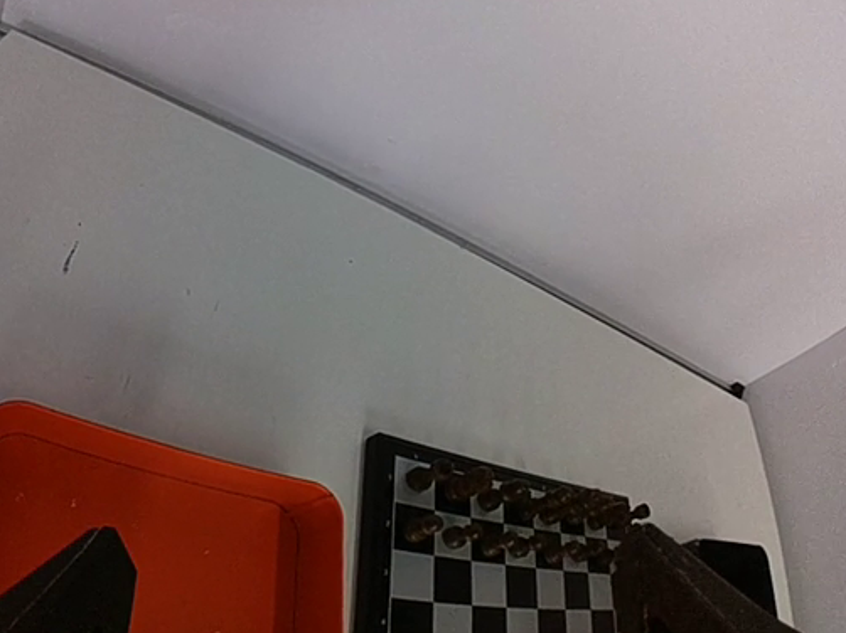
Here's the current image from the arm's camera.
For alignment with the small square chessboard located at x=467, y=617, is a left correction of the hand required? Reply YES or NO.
NO

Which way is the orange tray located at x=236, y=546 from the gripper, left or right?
The orange tray located at x=236, y=546? left.

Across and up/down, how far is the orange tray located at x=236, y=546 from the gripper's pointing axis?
The in-plane displacement from the gripper axis to the orange tray located at x=236, y=546 amounts to 7.6 centimetres left and 17.3 centimetres down.

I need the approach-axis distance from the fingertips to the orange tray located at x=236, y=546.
13.7 centimetres ahead.

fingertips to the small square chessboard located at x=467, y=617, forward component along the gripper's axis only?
Estimated 13.7 centimetres.

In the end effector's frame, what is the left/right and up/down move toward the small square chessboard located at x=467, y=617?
The gripper should go 6.2 centimetres right and 25.0 centimetres down.

